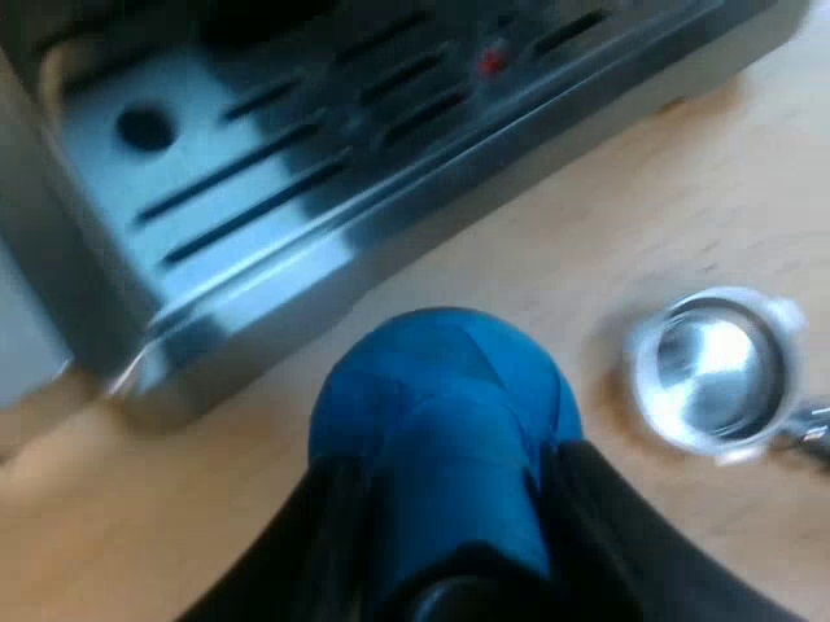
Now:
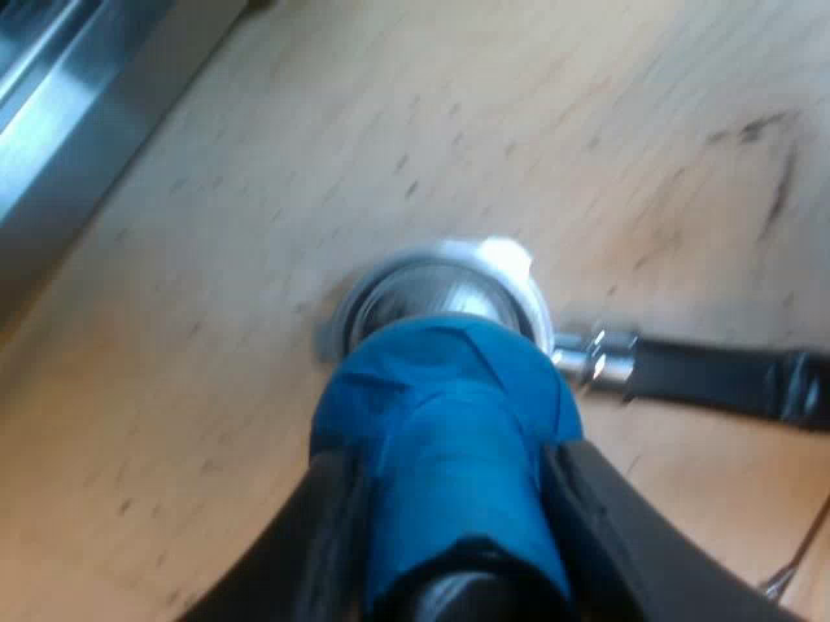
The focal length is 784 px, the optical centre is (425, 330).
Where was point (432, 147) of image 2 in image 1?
[736, 244]
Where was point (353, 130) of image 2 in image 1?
[685, 214]
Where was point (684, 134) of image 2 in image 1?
out of view
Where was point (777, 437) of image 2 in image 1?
out of view
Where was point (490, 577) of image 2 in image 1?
moved
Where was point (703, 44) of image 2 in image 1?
out of view
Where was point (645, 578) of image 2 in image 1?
on the gripper
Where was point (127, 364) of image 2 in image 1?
hidden
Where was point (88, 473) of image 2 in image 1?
hidden
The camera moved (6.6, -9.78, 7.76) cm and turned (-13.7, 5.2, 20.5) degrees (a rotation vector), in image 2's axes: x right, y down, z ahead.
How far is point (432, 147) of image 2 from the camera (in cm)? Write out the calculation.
Match in image 1: (736, 244)
Lens distortion: small
Corrected for the turn = (736, 244) rotated by (13.7, -5.2, -20.5) degrees = (591, -44)
Shift in y = -44 - 147 = -191 px
Pixels from centre = -44 - 330 = -374 px
Depth = (focal length × move down - pixels from centre × move ahead) / shift = (784 × (-9.78) - (-374) × 7.76) / (-191) = (-7667.52 - (-2902.24)) / (-191) = -4765.28 / (-191) = 24.9 cm
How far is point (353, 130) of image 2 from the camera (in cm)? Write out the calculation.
Match in image 1: (685, 214)
Lens distortion: small
Corrected for the turn = (685, 214) rotated by (13.7, -5.2, -20.5) degrees = (533, -58)
Shift in y = -58 - 130 = -188 px
Pixels from centre = -58 - 330 = -388 px
Depth = (focal length × move down - pixels from centre × move ahead) / shift = (784 × (-9.78) - (-388) × 7.76) / (-188) = (-7667.52 - (-3010.88)) / (-188) = -4656.64 / (-188) = 24.8 cm
